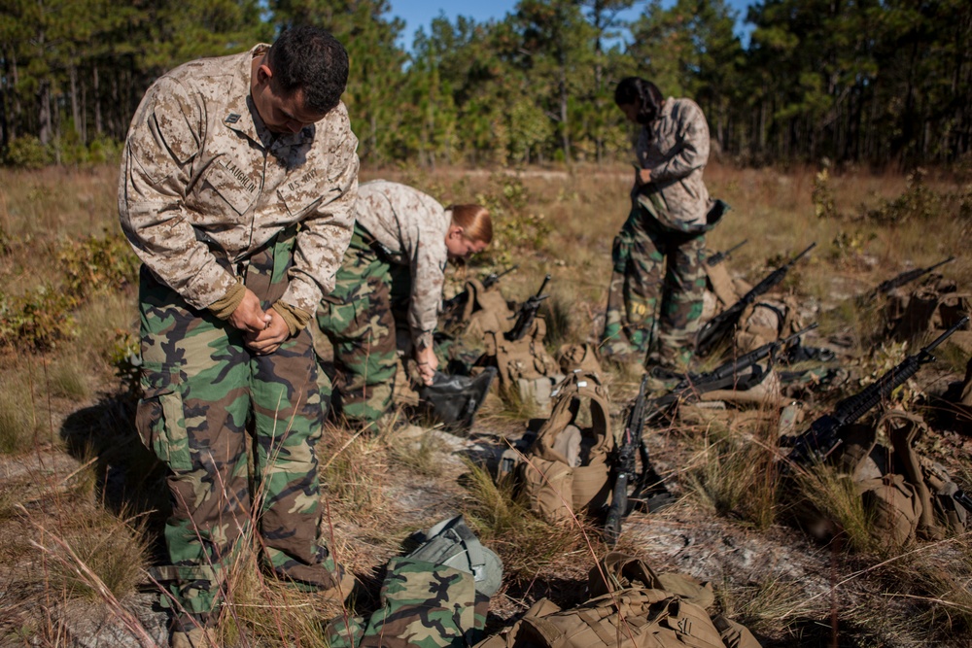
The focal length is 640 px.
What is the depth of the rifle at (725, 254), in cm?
583.2
